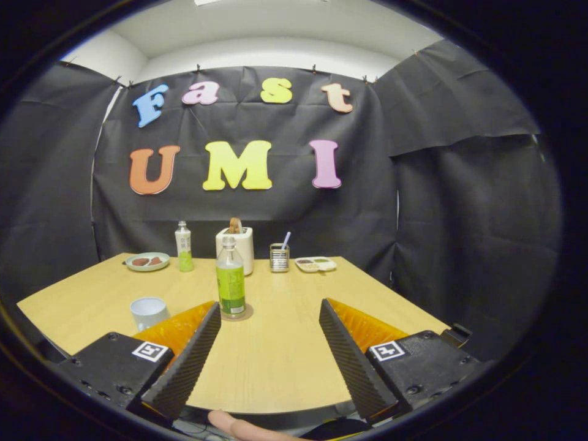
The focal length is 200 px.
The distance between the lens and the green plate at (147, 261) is 64 centimeters.
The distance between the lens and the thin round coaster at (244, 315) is 40 centimeters.
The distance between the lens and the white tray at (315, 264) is 78 centimeters.
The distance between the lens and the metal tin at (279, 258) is 75 centimeters.
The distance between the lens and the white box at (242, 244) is 65 centimeters.
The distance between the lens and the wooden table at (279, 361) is 25 centimeters.
